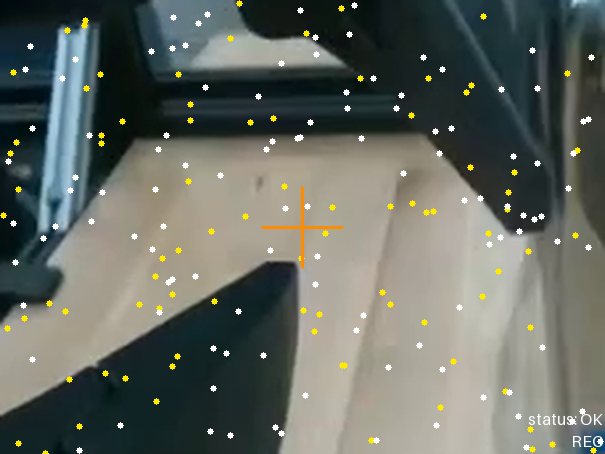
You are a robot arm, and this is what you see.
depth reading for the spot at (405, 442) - 0.37 metres
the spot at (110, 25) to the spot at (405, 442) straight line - 0.35 metres
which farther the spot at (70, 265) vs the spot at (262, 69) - the spot at (262, 69)
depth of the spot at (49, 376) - 0.44 metres
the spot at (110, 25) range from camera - 0.58 metres
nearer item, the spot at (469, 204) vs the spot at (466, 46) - the spot at (466, 46)
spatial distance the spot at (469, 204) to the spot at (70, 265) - 0.23 metres
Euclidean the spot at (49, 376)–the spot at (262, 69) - 0.30 metres
